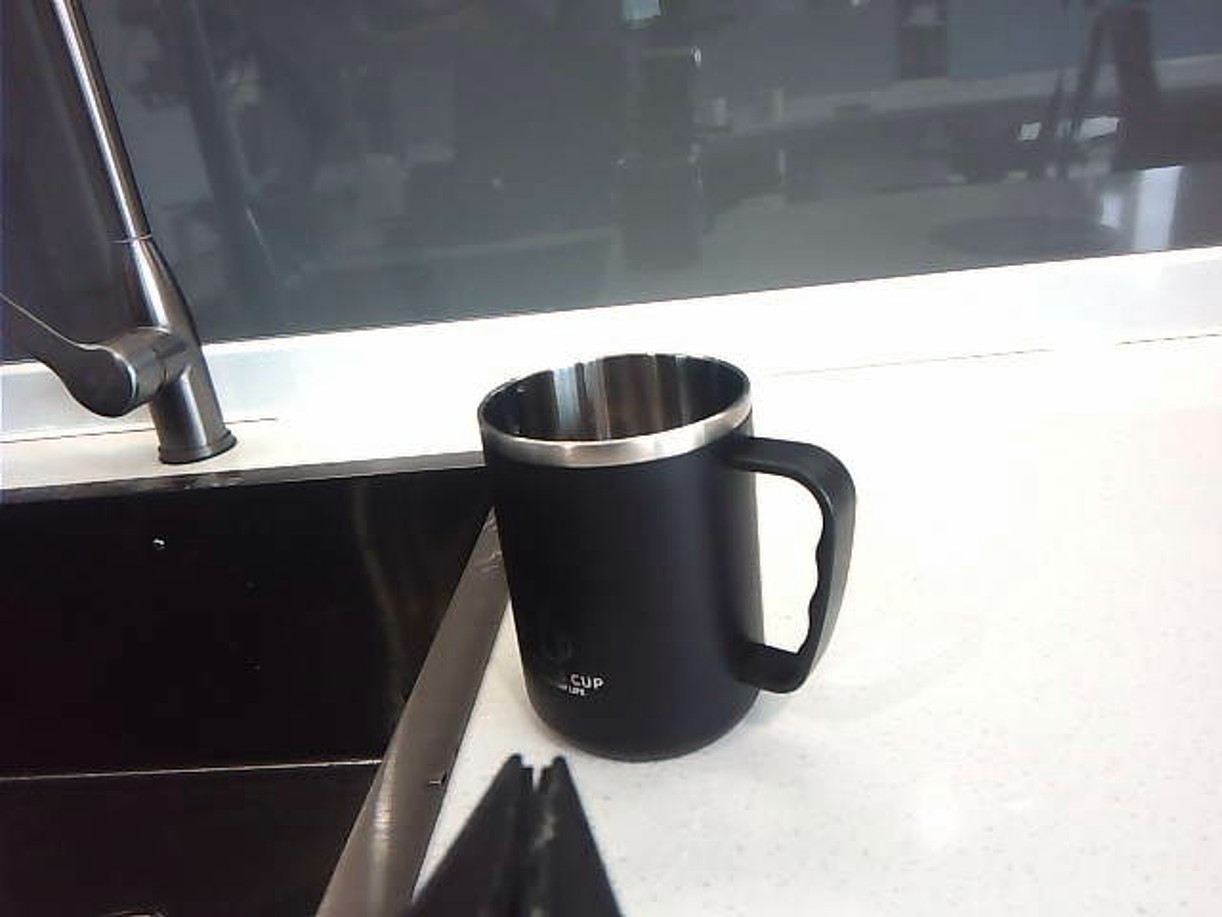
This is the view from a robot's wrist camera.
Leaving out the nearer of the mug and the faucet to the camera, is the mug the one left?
No

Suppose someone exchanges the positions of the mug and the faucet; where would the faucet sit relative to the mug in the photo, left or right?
Right

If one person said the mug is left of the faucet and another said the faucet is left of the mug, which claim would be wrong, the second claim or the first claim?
The first claim

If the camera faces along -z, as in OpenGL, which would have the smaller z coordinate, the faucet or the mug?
The faucet

